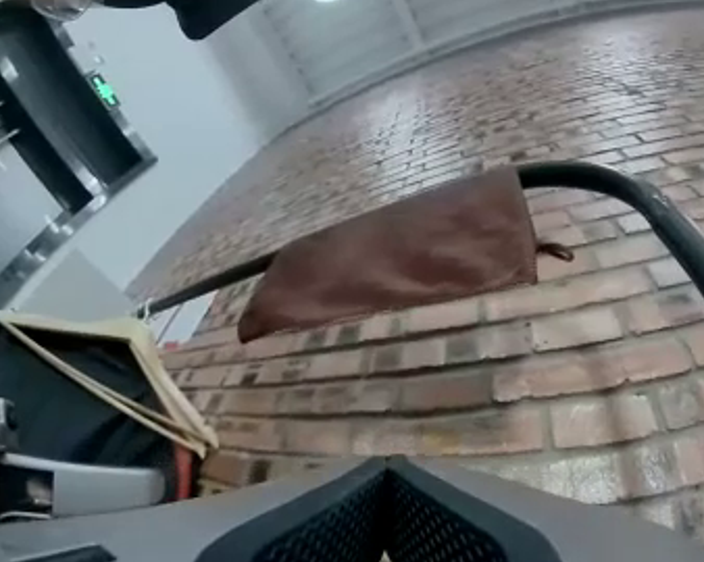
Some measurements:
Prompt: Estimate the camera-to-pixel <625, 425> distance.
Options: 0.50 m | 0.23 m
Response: 0.23 m

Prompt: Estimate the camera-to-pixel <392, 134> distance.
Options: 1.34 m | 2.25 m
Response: 1.34 m

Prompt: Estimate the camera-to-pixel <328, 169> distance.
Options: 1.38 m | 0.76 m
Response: 1.38 m

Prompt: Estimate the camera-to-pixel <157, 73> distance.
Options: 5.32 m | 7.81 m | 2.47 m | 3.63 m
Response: 2.47 m

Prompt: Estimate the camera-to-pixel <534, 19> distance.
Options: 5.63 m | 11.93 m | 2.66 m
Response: 2.66 m

